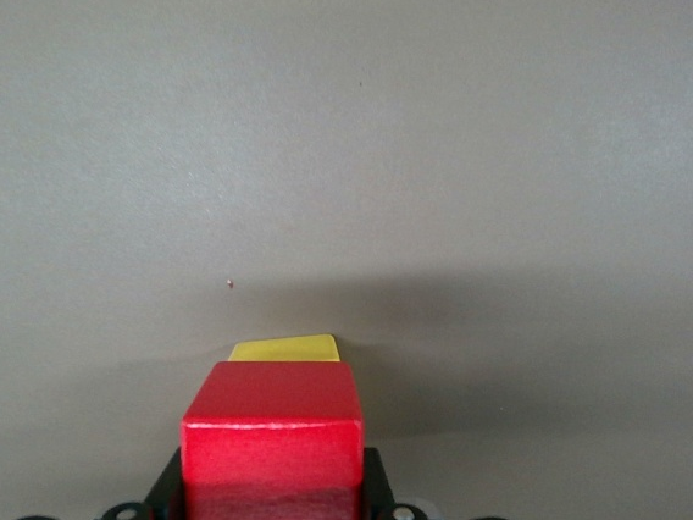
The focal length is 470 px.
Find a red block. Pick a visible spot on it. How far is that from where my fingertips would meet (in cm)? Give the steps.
Where the fingertips would meet: at (276, 472), depth ≈ 16.4 cm
Red block: at (271, 429), depth ≈ 13.1 cm
Ahead = object depth - fingertip depth = 13.1 - 16.4 = -3.3 cm
Right of the fingertips ≈ 0.1 cm
Down from the fingertips ≈ -2.5 cm
Total distance = sqrt(ahead^2 + right^2 + down^2) = sqrt((-3.3)^2 + 0.1^2 + (-2.5)^2) = 4.1 cm
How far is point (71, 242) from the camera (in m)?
0.23
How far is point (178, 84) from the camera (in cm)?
21.7
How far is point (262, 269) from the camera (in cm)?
23.1
